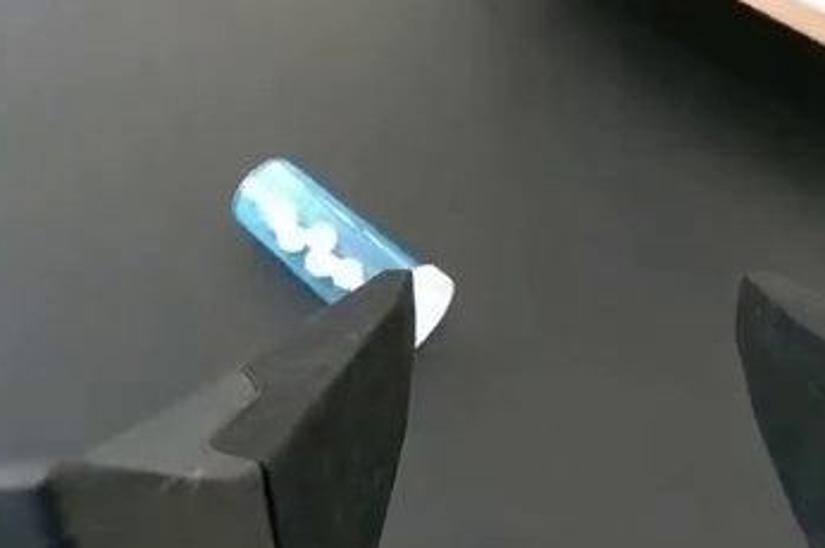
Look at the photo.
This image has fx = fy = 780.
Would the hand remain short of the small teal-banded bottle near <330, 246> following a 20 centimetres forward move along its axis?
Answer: no
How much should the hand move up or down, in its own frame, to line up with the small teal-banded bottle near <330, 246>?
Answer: down by 3.3 centimetres
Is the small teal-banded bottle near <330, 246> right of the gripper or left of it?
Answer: left
